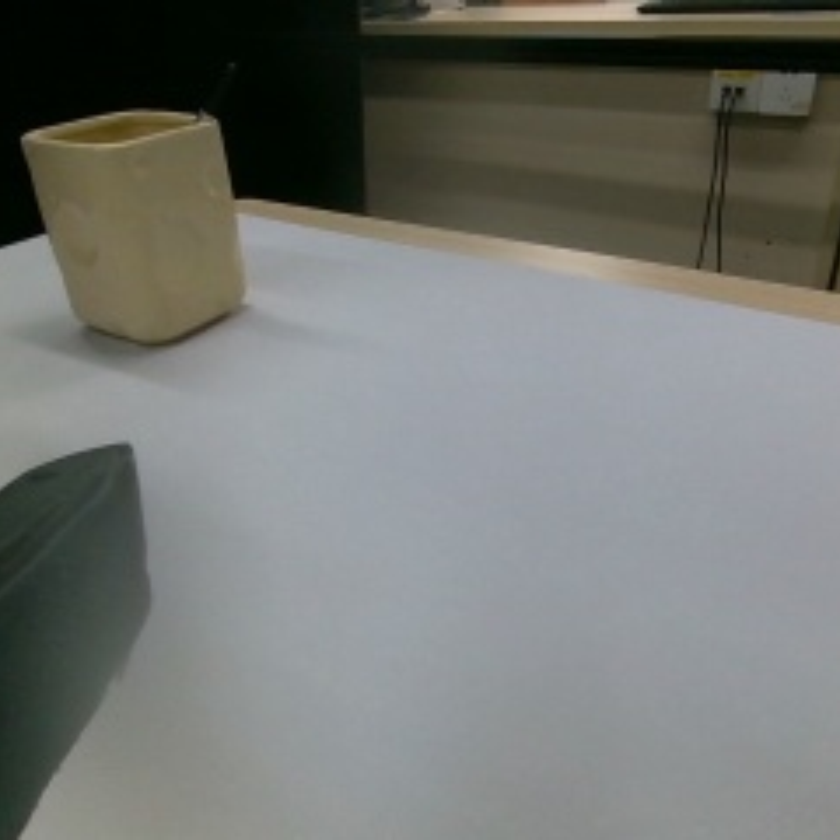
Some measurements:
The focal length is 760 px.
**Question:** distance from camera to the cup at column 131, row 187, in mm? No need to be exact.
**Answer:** 370

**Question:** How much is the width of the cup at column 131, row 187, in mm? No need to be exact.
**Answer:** 95

